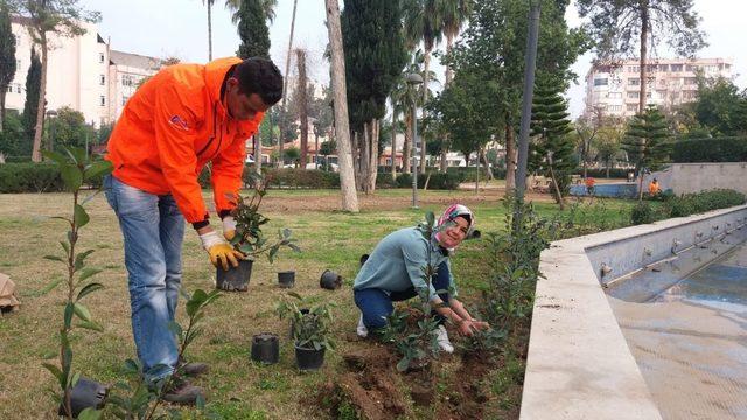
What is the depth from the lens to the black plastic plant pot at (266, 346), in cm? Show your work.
Opposite edges: (265, 333), (265, 364)
True span across the line of sight ≈ 17.6 cm
Span in the image = 364 − 333 = 31 px
Focal length ≈ 580 px
Distance from the camera = focal length × true span / span in the image = 580 × 17.6 / 31 = 329.3 cm
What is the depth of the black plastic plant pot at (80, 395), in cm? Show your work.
Opposite edges: (62, 397), (105, 397)
True span across the line of sight ≈ 17.8 cm
Span in the image = 105 − 62 = 43 px
Distance from the camera = focal length × true span / span in the image = 580 × 17.8 / 43 = 240.1 cm
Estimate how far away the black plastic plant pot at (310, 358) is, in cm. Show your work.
Opposite edges: (295, 355), (325, 355)
True span across the line of sight ≈ 16.6 cm
Span in the image = 325 − 295 = 30 px
Distance from the camera = focal length × true span / span in the image = 580 × 16.6 / 30 = 320.9 cm
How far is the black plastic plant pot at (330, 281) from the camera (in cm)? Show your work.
Opposite edges: (319, 280), (342, 280)
True span across the line of sight ≈ 21.1 cm
Span in the image = 342 − 319 = 23 px
Distance from the camera = focal length × true span / span in the image = 580 × 21.1 / 23 = 532.1 cm
